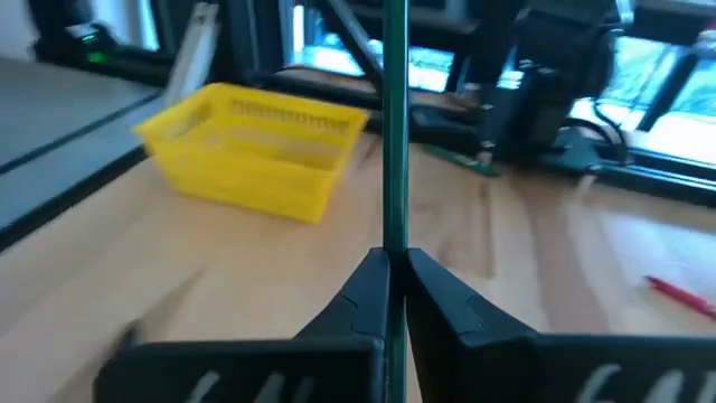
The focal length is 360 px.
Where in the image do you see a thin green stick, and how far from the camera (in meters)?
(394, 123), 0.096 meters

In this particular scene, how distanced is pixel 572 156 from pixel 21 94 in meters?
0.608

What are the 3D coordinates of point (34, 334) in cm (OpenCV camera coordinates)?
(-17.6, 7.0, 19.1)

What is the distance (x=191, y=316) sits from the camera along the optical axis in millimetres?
210

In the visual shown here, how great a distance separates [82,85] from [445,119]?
1.452 feet

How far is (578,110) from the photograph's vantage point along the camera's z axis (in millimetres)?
395

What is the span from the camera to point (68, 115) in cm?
37.9

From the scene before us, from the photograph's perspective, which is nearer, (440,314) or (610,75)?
(440,314)

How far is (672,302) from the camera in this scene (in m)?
0.261

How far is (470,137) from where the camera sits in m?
0.393

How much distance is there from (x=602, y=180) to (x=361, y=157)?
0.841 feet

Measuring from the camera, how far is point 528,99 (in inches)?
14.47

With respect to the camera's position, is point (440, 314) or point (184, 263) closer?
point (440, 314)

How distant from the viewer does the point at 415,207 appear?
31.7 cm

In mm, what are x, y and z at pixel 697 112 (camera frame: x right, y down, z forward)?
(2372, -637, 2573)

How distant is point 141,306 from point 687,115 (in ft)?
11.477

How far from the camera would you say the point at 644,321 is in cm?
24.4

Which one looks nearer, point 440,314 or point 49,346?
point 440,314
